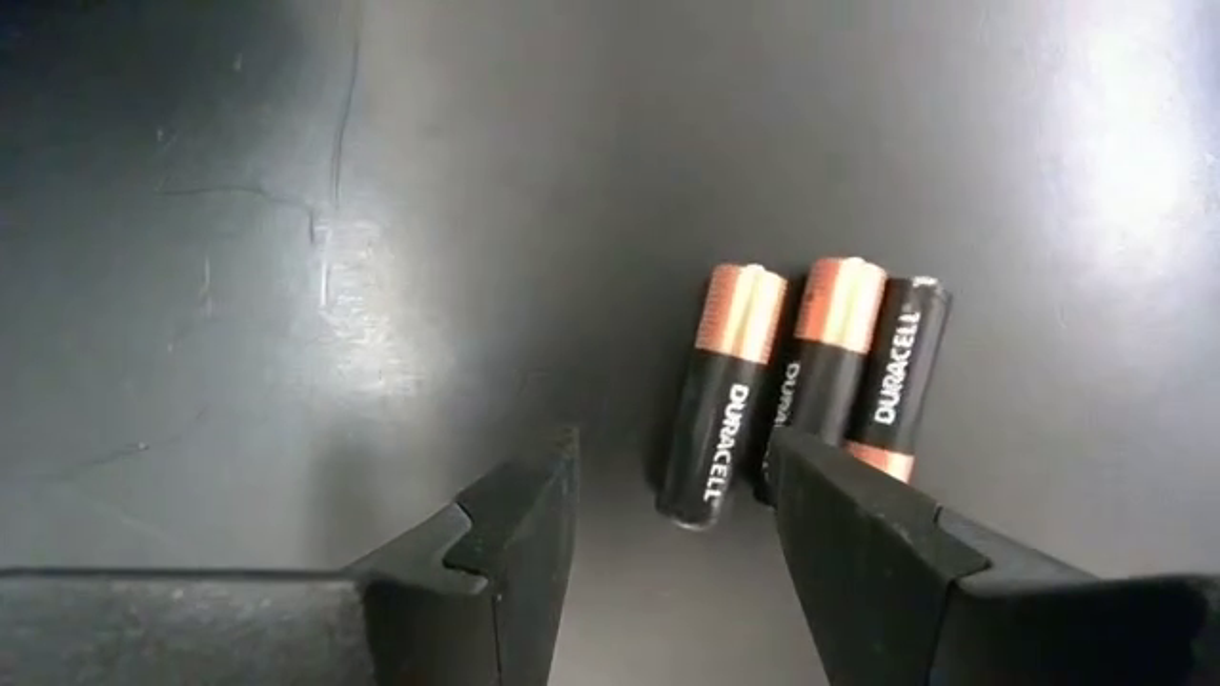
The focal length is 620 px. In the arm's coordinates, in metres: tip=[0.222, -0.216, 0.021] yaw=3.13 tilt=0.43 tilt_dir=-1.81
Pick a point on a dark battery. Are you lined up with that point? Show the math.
Dark battery: pixel (717, 408)
Spot straight below the gripper: (661, 451)
Error right in the picture ~ 0.010 m
Error up in the picture ~ 0.008 m
Picture right, in the arm's axes = (cos(yaw), sin(yaw)) = (cos(3.13), sin(3.13)) = (-1.000, 0.012)
Picture up, in the arm's axes = (-sin(yaw), cos(yaw)) = (-0.012, -1.000)
Move = error right * picture right + error up * picture up = 0.010 * (-1.000, 0.012) + 0.008 * (-0.012, -1.000) = (-0.010, -0.008) m
New position = tip + move = (0.222, -0.216) + (-0.010, -0.008) = (0.212, -0.224) m
Length of the move = sqrt((-0.010)**2 + (-0.008)**2) = 0.013 m
Lined up (within 0.02 m)? 0.013 < 0.02, so yes
